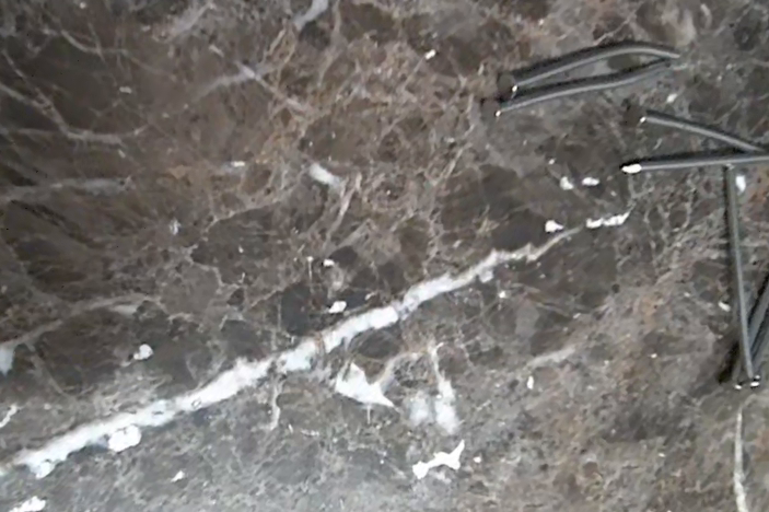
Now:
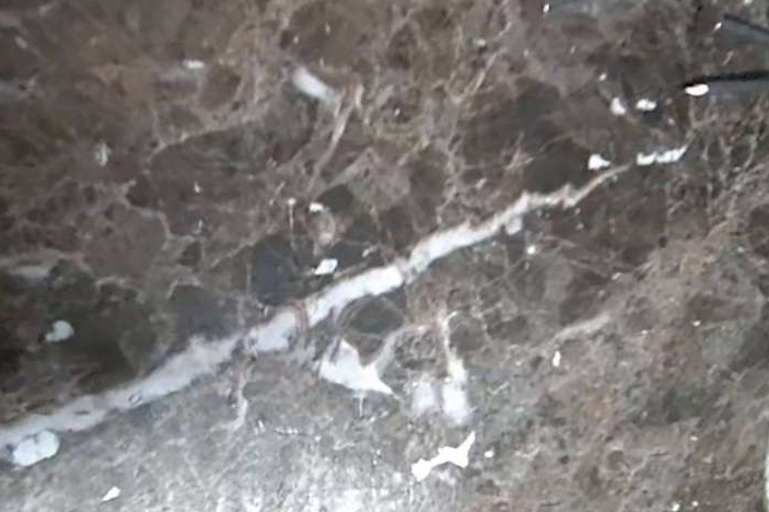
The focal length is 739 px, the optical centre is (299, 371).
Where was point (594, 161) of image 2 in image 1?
[550, 225]
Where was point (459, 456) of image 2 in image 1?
[452, 460]
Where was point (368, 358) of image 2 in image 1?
[373, 377]
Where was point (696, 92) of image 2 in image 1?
[632, 170]
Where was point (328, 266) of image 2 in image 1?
[339, 306]
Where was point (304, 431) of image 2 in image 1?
[324, 434]
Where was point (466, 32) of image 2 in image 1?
[439, 133]
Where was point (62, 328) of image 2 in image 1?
[145, 350]
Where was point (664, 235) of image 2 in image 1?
[616, 283]
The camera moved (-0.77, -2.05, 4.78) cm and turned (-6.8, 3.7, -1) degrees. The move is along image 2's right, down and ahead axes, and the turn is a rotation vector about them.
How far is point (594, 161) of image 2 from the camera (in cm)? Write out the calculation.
Same point in image 1: (550, 225)
Lens distortion: small, but non-square pixels can throw off triangulation
Depth ≈ 17.9 cm
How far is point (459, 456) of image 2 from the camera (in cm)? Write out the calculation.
Same point in image 1: (452, 460)
Lens distortion: small
Without the rotation = (452, 460) rotated by (6.8, -3.7, 1) degrees = (401, 374)
Parallax in y = 374 - 456 = -82 px
Pixels from centre = 374 - 371 = 3 px
Depth = (focal length × move down - pixels from centre × move ahead) / parallax = (739 × (-2.05) - 3 × 4.78) / (-82) = (-1514.95 - 14.34) / (-82) = -1529.29 / (-82) = 18.6 cm
